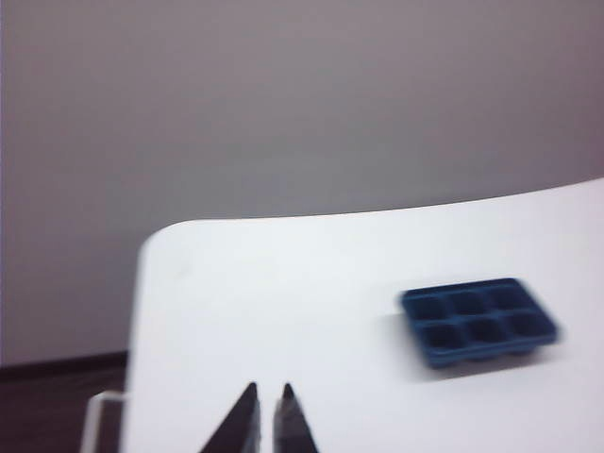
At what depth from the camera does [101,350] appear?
1.03 metres

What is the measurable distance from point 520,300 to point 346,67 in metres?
0.52

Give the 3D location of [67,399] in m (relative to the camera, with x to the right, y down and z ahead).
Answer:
(-0.599, 0.425, 1.063)

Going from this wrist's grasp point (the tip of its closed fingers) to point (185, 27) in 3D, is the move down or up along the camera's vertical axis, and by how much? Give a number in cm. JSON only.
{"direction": "up", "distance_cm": 33.7}

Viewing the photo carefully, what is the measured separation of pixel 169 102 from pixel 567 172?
0.87m

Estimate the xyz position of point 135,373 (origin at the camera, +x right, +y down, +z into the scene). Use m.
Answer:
(-0.127, 0.106, 0.313)

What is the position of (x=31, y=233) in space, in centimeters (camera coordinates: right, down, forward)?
(-51.8, 1.1, 80.1)

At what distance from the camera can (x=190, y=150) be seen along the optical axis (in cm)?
76.6

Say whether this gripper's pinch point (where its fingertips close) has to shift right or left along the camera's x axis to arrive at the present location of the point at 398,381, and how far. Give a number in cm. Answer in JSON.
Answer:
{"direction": "right", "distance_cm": 7.4}

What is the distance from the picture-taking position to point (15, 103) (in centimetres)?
65.9

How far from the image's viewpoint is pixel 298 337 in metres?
0.34

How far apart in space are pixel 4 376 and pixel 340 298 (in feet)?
3.39

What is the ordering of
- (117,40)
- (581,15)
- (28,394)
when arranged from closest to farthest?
(117,40), (581,15), (28,394)

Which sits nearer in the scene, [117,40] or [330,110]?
[117,40]

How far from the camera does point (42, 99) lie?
0.66m

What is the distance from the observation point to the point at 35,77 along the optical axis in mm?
643

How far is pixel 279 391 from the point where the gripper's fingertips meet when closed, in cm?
22.4

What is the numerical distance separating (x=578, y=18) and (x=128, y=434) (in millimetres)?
922

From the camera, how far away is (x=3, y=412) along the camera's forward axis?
3.380 feet

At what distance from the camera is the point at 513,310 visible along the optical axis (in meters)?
0.34

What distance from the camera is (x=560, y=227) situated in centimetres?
47.5

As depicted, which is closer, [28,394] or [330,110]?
[330,110]

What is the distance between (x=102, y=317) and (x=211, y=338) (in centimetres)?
74.5

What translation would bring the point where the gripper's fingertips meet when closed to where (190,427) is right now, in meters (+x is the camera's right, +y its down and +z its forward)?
(-0.069, 0.093, 0.187)

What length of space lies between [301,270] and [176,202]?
494 millimetres

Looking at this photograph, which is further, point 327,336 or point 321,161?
point 321,161

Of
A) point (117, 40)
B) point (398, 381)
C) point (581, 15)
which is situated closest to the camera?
point (398, 381)
